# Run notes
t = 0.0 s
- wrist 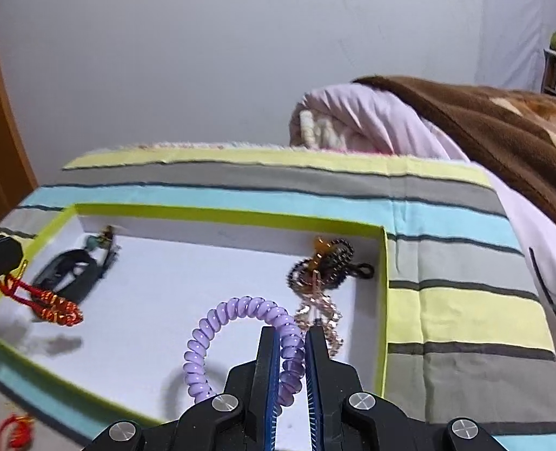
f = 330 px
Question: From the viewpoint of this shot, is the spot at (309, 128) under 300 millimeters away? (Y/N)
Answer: N

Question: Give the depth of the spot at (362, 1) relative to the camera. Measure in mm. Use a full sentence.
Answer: The spot at (362, 1) has a depth from the camera of 1099 millimeters.

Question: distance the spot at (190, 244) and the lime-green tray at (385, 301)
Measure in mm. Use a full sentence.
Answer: Measured in 3D, the distance from the spot at (190, 244) to the lime-green tray at (385, 301) is 159 millimeters.

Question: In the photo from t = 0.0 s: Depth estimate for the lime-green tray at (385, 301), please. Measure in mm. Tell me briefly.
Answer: The lime-green tray at (385, 301) sits 162 millimeters from the camera.

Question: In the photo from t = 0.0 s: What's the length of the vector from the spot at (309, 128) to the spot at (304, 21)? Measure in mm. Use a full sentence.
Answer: From the spot at (309, 128) to the spot at (304, 21) it is 758 millimeters.

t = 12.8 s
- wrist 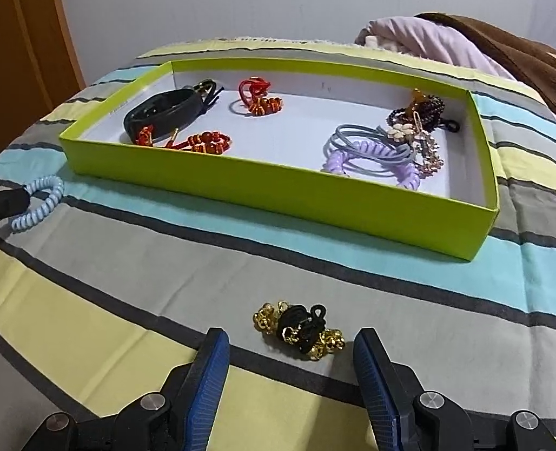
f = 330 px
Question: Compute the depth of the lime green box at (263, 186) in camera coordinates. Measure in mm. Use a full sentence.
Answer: The distance from the camera to the lime green box at (263, 186) is 159 millimeters.

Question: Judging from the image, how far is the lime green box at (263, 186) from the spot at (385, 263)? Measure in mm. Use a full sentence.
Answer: The Euclidean distance from the lime green box at (263, 186) to the spot at (385, 263) measures 68 millimeters.

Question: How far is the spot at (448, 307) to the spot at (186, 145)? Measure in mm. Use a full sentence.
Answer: The Euclidean distance from the spot at (448, 307) to the spot at (186, 145) measures 181 millimeters.

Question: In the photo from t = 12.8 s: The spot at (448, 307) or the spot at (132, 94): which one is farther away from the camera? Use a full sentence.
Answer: Between the spot at (448, 307) and the spot at (132, 94), the one lying at greater depth is the spot at (132, 94).

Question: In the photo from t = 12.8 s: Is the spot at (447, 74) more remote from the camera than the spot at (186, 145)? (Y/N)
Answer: Y

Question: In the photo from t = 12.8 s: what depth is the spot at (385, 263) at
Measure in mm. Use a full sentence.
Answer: As far as I can tell, the spot at (385, 263) is 146 millimeters from the camera.

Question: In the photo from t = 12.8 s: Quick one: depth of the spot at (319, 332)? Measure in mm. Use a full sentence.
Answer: The distance between the lens and the spot at (319, 332) is 116 millimeters.

